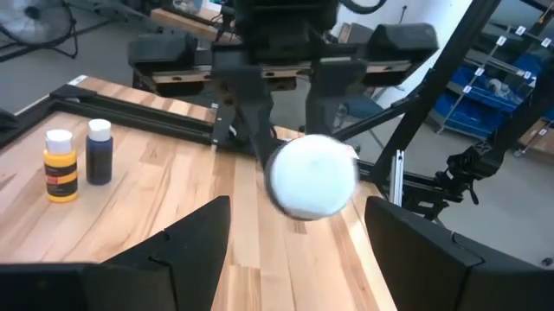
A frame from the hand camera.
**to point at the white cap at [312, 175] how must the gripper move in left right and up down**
Right by 0.0 in, then up by 0.8 in

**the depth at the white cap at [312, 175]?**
Roughly 3.4 in

